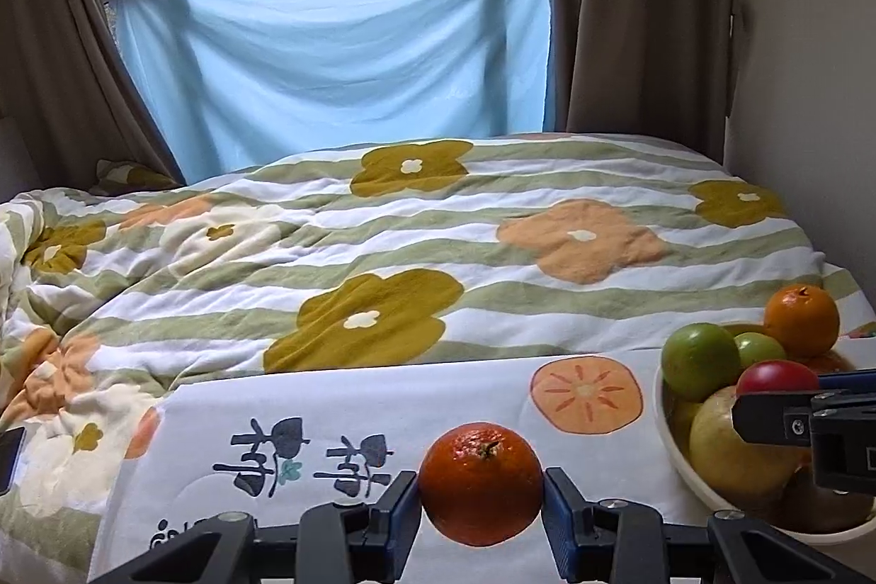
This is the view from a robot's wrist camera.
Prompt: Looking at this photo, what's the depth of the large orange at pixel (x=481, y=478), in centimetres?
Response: 13.3 centimetres

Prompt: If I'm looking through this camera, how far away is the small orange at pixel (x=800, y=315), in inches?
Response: 12.8 inches

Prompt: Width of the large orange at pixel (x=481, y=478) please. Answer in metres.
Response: 0.033 metres

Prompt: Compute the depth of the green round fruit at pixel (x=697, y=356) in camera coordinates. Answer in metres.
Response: 0.308 metres

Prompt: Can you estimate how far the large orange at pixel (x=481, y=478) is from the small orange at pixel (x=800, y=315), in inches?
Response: 11.9 inches

